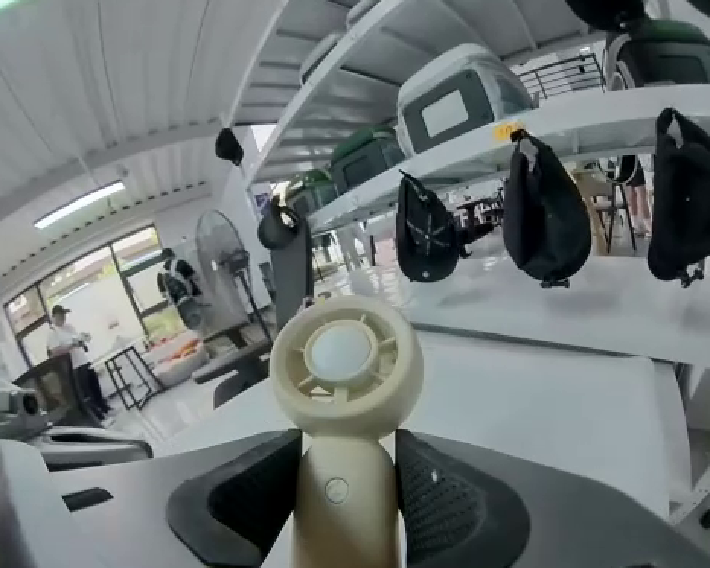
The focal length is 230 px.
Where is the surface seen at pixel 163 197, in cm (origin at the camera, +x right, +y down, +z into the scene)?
(-330.1, -164.8, 330.6)

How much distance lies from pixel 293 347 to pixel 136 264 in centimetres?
481.0

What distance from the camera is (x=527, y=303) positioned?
1.636 ft

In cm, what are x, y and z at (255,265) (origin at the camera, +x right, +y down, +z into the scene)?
(-182.9, -37.1, 407.4)

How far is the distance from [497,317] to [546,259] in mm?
208

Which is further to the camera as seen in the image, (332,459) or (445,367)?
(445,367)

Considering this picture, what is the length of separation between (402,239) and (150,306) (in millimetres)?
4577

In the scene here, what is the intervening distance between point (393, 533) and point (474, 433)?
21.0 cm

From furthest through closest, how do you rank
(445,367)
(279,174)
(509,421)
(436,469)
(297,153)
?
(279,174) > (297,153) > (445,367) > (509,421) > (436,469)

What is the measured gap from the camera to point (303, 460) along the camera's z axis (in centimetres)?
7.4

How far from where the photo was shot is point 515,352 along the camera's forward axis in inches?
12.65

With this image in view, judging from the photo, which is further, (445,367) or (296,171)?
(296,171)

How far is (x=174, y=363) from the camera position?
2.408 meters

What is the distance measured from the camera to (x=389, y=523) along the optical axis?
2.29 inches

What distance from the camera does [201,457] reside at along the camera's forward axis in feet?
0.174

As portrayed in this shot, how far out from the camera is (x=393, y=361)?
0.315 feet

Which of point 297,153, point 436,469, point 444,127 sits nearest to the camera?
point 436,469

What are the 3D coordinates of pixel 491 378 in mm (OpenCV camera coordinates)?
(198, 130, 287)

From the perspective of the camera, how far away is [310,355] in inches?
3.84

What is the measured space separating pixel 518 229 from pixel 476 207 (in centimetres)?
143.1

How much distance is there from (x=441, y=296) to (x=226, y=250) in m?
1.515

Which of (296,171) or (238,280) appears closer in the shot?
(296,171)

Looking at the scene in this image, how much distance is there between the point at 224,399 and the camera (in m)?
0.845
